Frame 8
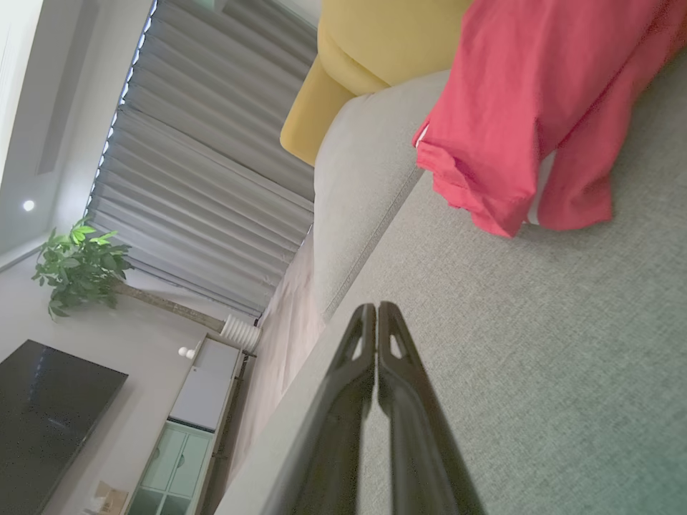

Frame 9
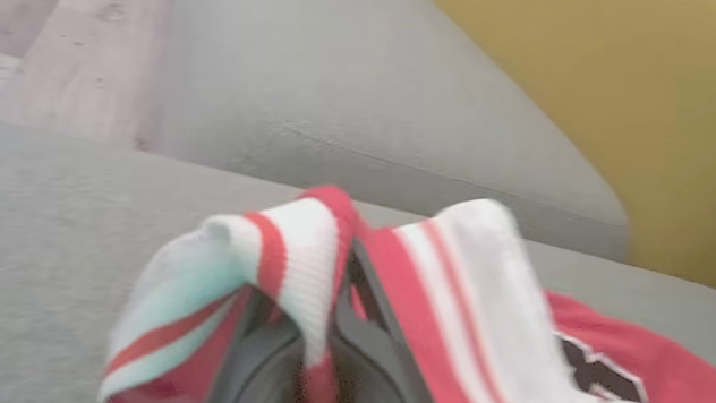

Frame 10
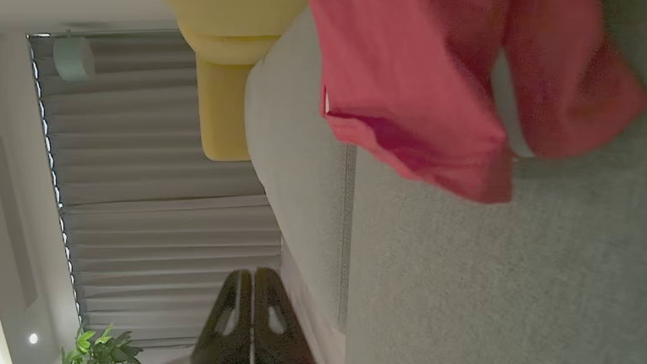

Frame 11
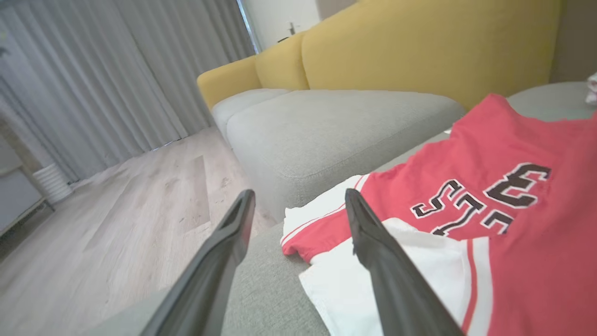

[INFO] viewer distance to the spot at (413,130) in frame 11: 0.5 m
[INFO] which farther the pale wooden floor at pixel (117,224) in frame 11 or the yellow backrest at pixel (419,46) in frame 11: the pale wooden floor
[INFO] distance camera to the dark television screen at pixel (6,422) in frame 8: 2.0 m
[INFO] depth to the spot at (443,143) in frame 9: 0.6 m
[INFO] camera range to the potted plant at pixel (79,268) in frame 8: 3.0 m
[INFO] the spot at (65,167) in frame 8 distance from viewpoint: 3.5 m
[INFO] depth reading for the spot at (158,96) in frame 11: 2.9 m
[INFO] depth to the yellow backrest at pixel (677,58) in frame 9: 0.8 m
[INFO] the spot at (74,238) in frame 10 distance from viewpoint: 3.5 m
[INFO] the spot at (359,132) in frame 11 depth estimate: 0.5 m
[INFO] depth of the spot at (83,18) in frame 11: 2.4 m
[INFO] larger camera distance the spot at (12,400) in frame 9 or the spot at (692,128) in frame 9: the spot at (692,128) in frame 9
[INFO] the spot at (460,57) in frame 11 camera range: 0.6 m
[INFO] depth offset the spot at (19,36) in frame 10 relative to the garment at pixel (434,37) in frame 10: 3.0 m
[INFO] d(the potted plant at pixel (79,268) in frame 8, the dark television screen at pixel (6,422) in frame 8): 1.3 m
